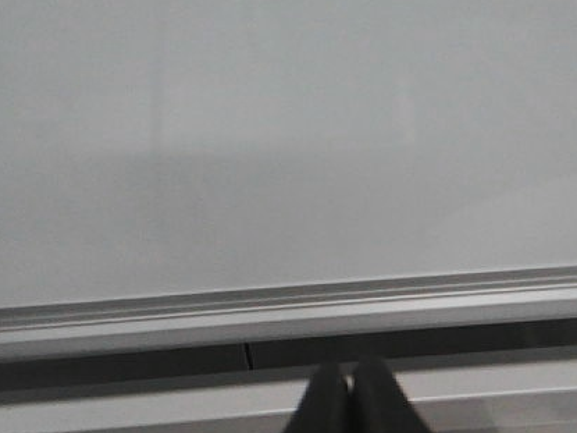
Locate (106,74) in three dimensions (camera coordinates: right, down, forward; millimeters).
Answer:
(-47, -37, 183)

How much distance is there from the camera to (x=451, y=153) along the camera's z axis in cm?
20.4

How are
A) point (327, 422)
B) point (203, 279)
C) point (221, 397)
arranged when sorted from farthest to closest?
point (221, 397)
point (203, 279)
point (327, 422)

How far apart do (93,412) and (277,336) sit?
75 millimetres

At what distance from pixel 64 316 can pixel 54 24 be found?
9.9 centimetres

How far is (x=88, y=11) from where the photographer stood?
0.174 metres

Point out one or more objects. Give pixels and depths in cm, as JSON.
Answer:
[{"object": "board", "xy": [319, 89], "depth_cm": 18.9}]

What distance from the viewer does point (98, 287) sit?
0.742 ft

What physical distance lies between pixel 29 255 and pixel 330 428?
15.5 centimetres

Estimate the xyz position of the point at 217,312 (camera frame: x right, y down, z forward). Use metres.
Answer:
(-0.024, 0.033, 0.237)

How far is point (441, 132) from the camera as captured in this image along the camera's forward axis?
0.653 feet

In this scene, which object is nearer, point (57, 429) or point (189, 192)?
point (189, 192)

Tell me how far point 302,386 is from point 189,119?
4.63 inches

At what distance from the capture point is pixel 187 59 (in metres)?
0.182

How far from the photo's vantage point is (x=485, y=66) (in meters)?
0.187

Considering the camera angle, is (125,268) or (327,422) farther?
(125,268)

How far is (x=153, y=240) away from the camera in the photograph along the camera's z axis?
21.7 centimetres

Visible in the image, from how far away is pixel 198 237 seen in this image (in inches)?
8.59
